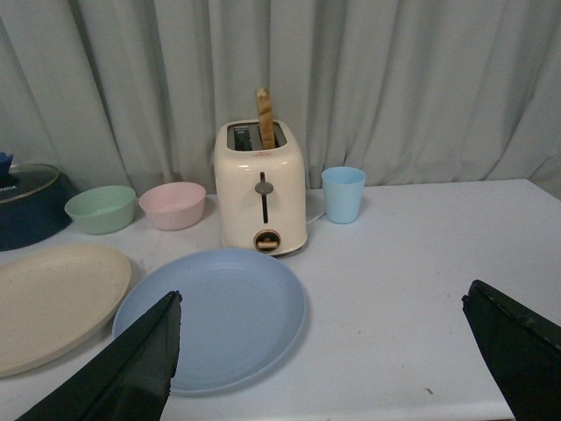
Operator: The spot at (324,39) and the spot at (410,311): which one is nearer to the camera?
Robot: The spot at (410,311)
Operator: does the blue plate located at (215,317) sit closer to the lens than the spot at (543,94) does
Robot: Yes
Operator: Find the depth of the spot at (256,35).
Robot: Around 56.9 cm
